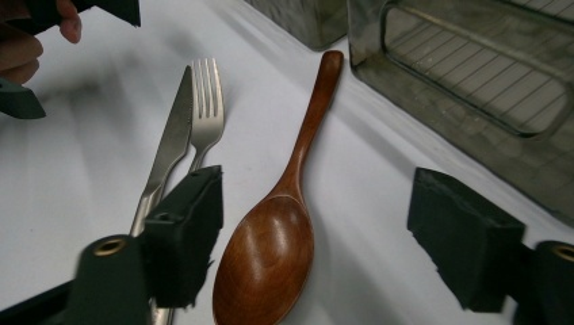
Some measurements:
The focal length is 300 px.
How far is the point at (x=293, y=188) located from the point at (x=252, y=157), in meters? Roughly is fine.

0.04 m

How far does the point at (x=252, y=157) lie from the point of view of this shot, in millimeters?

180 mm

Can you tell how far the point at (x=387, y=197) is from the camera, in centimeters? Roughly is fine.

15 cm

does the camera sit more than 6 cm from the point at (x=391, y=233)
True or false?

true

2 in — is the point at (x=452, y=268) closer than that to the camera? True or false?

false

